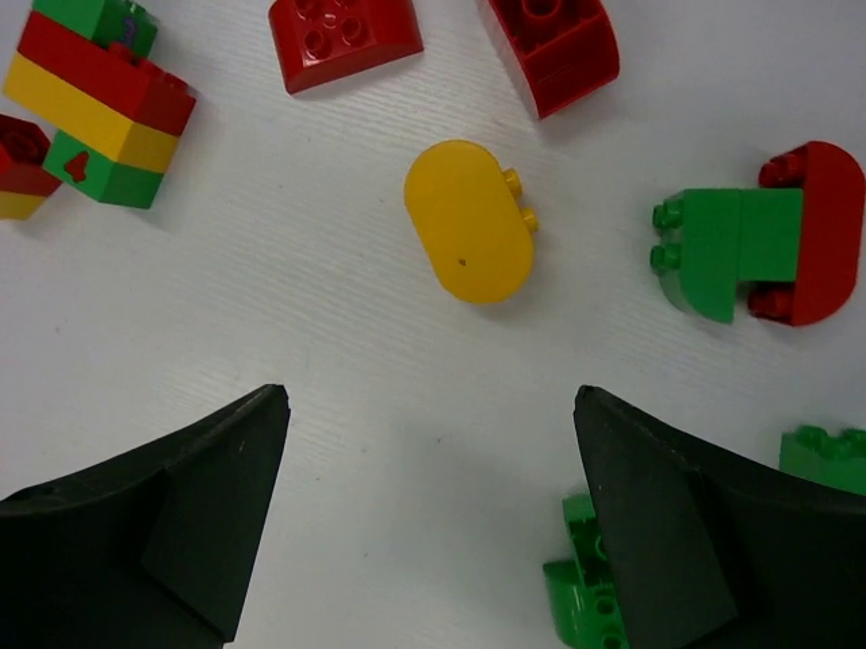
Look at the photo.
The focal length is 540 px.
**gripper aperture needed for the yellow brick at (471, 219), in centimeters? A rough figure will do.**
4

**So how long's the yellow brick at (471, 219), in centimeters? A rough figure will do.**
6

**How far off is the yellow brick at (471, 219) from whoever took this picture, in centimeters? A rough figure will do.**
20

